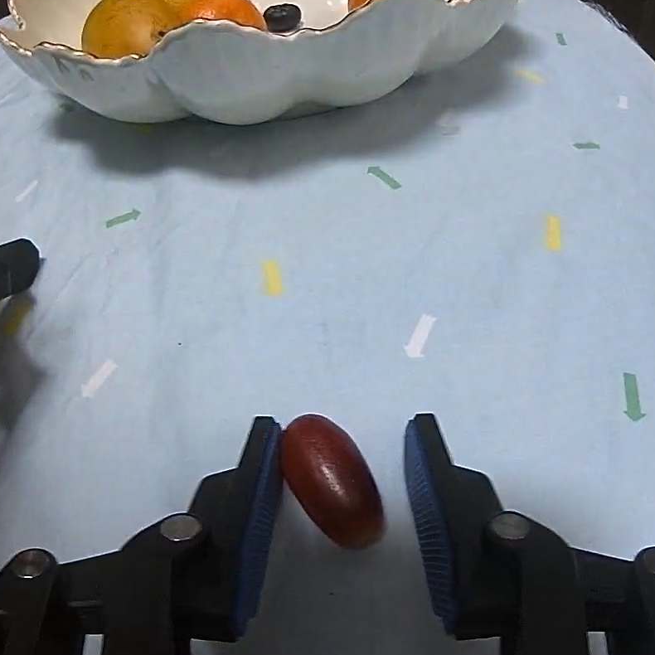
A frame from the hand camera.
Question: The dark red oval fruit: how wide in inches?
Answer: About 0.7 in.

